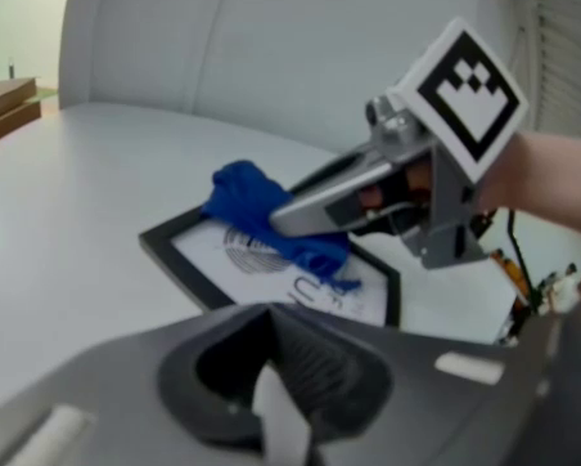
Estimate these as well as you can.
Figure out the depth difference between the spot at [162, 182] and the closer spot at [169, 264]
By about 68 mm.
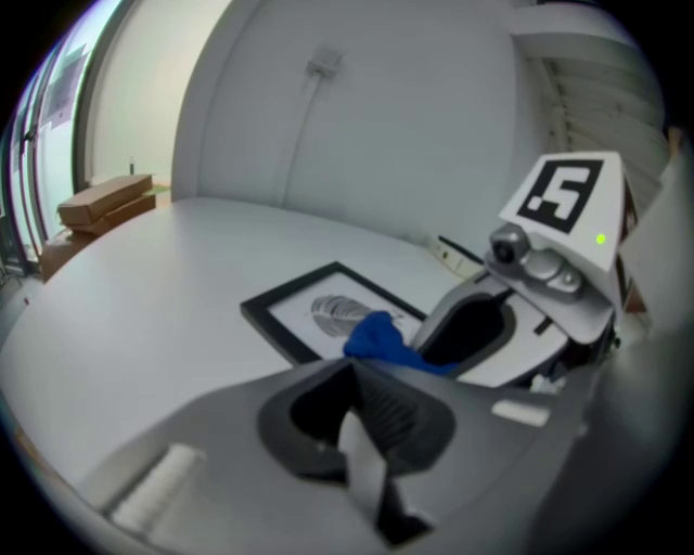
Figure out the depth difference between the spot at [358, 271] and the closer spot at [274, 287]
By about 94 mm.
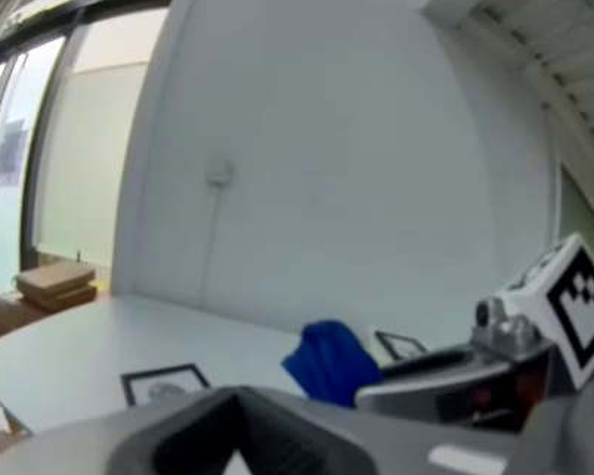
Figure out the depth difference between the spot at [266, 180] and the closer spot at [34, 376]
By about 610 mm.
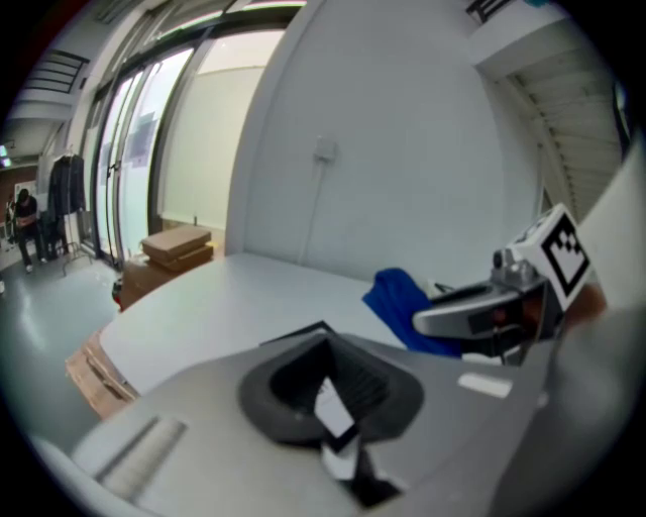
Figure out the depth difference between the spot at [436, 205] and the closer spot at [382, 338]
By about 273 mm.
